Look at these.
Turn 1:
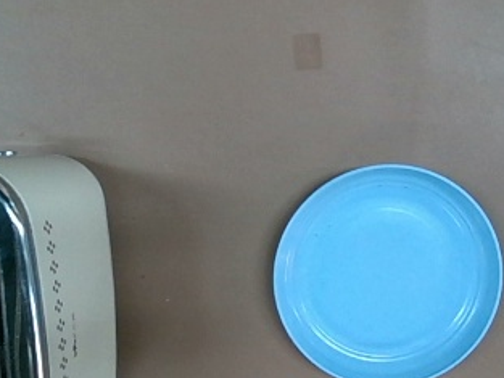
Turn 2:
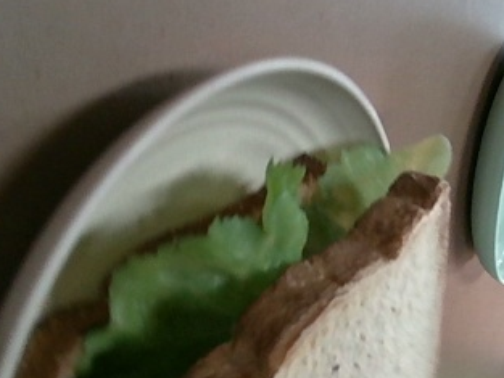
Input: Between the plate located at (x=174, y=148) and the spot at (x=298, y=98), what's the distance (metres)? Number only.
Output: 0.055
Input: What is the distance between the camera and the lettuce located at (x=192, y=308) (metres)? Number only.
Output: 0.163
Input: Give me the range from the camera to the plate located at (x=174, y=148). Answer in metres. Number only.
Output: 0.174
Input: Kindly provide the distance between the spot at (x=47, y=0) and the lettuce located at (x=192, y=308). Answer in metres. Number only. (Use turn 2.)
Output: 0.081
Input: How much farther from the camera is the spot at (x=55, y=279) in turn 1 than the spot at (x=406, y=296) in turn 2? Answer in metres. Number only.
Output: 0.233
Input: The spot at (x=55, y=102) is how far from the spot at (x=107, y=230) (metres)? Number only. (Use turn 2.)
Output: 0.034
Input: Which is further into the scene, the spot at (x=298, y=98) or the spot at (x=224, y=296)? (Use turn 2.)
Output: spot at (x=298, y=98)
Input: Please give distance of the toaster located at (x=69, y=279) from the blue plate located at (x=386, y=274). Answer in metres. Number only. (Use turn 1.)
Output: 0.267
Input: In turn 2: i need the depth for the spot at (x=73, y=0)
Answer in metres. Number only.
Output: 0.149
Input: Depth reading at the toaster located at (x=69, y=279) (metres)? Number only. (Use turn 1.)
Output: 0.438
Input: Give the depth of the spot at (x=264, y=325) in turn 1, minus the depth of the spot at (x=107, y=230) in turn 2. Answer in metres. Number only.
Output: 0.397
